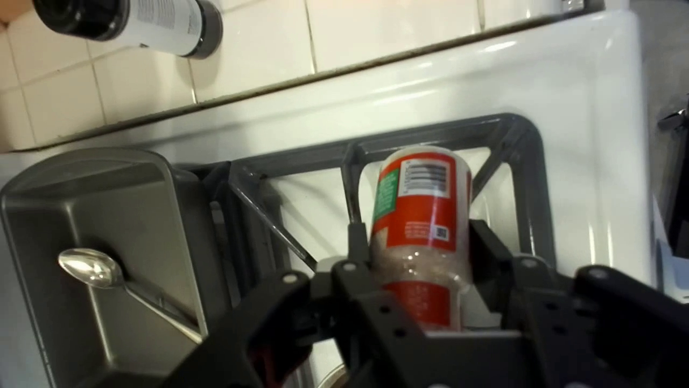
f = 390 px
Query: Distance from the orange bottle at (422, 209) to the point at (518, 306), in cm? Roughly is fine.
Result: 5 centimeters
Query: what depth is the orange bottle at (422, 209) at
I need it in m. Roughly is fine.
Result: 0.15 meters
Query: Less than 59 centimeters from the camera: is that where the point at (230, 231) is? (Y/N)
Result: Y
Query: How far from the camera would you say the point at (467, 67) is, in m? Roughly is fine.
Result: 0.24 meters
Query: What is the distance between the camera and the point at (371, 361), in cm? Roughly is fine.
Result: 9 centimeters
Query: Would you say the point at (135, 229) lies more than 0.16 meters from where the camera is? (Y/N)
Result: Y
